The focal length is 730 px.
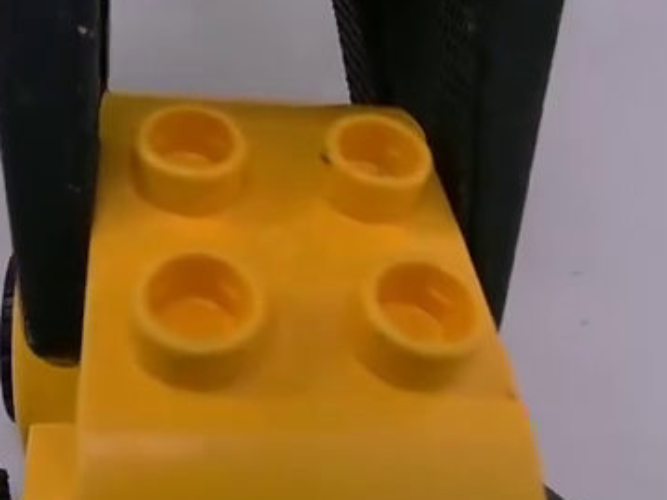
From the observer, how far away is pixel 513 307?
0.458 feet

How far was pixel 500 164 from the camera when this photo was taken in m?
0.07

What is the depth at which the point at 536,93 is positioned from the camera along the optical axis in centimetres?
6.9

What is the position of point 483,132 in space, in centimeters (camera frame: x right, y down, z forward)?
(1.3, -1.1, 6.8)

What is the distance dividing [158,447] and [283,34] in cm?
15.2

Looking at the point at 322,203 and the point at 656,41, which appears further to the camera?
the point at 656,41

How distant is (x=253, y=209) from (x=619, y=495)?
85mm

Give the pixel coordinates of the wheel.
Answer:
[6, 359]

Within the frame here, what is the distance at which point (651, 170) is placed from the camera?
172 mm

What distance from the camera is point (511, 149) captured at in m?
0.07

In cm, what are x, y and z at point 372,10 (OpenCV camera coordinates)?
(0.5, -3.0, 9.4)

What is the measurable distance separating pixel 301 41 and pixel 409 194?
5.15 inches

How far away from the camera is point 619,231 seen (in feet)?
0.52

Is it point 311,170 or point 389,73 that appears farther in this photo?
point 389,73

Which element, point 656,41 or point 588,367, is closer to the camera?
point 588,367

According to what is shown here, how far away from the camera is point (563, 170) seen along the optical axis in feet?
0.55

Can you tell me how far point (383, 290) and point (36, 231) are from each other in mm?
29

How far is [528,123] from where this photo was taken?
0.230 ft
